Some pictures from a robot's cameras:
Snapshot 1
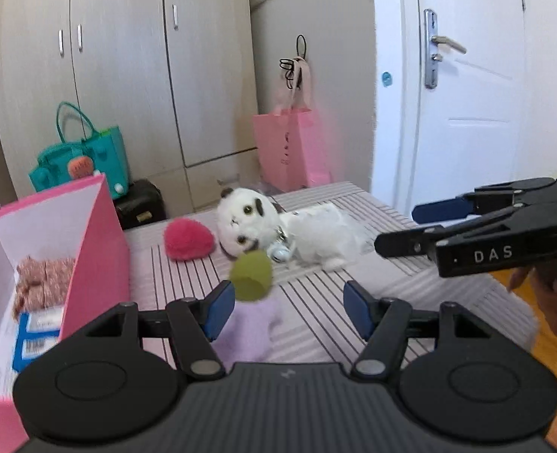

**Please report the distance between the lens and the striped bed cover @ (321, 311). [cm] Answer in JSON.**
{"result_cm": 25.0}

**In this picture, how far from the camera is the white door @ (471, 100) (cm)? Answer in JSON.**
{"result_cm": 67.2}

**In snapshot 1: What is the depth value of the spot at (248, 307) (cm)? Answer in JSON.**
{"result_cm": 25.3}

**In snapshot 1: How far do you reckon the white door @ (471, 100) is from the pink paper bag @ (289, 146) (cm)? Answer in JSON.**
{"result_cm": 62.2}

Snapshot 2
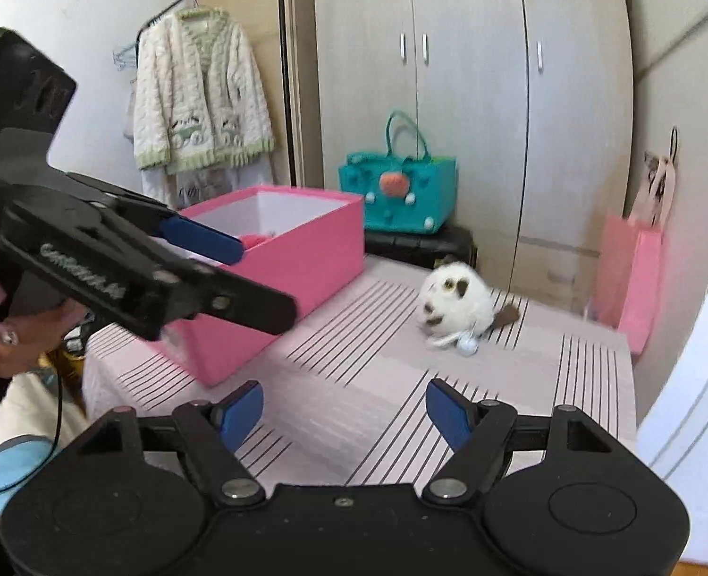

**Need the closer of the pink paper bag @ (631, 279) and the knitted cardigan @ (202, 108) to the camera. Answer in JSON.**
{"result": "pink paper bag"}

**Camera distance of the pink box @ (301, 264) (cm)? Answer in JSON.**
{"result_cm": 37.3}

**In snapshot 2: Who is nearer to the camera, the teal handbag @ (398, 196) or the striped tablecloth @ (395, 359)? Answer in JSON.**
{"result": "striped tablecloth"}

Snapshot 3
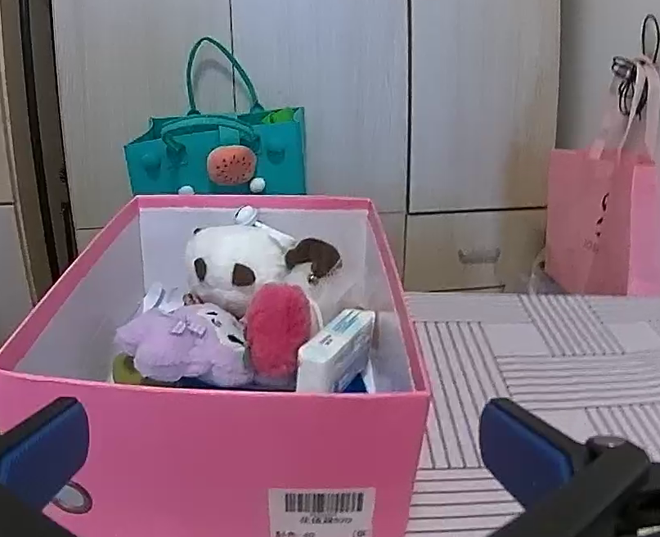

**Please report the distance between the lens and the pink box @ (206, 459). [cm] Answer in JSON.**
{"result_cm": 26.1}

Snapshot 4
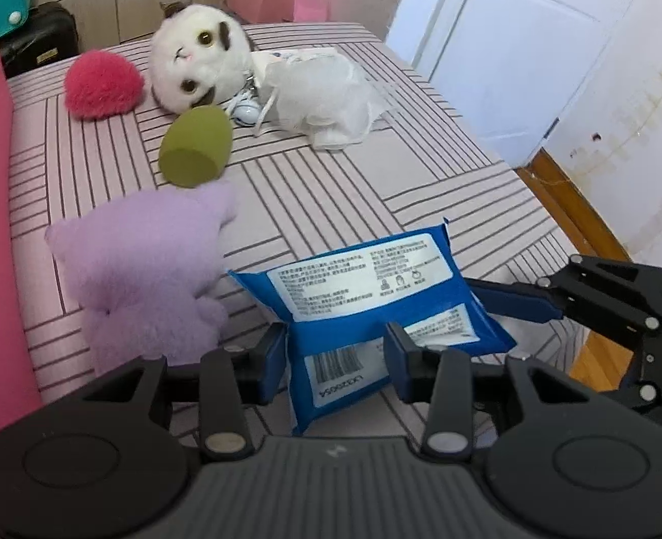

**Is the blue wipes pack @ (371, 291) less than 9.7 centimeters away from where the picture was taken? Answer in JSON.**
{"result": false}

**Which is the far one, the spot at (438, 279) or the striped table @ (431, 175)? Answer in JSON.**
{"result": "striped table @ (431, 175)"}

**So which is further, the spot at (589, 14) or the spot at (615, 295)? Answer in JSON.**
{"result": "spot at (589, 14)"}

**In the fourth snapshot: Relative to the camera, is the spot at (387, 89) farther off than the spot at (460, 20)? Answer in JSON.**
{"result": false}

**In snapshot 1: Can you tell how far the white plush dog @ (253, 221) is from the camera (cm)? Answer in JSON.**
{"result_cm": 28.9}

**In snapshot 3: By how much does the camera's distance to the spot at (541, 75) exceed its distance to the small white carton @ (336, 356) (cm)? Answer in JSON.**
{"result_cm": 83.6}

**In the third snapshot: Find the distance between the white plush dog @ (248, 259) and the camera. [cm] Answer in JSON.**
{"result_cm": 46.3}

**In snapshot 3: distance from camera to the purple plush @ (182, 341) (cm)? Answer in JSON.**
{"result_cm": 37.7}

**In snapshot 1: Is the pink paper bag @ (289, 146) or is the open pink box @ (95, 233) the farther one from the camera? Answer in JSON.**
{"result": "pink paper bag"}

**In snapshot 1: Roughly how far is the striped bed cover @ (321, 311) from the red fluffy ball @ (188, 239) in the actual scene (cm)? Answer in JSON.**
{"result_cm": 16.7}

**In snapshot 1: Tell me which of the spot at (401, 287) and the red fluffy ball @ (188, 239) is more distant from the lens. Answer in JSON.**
{"result": "red fluffy ball @ (188, 239)"}

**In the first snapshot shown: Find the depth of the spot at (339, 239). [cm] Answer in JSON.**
{"result_cm": 28.4}

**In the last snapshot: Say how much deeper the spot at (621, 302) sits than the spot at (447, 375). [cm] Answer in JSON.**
{"result_cm": 5.2}

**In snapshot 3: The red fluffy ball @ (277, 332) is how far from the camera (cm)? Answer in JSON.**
{"result_cm": 38.3}

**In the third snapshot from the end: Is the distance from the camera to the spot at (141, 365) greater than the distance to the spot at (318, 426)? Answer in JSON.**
{"result": true}

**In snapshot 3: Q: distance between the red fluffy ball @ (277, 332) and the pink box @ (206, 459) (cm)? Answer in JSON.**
{"result_cm": 13.2}

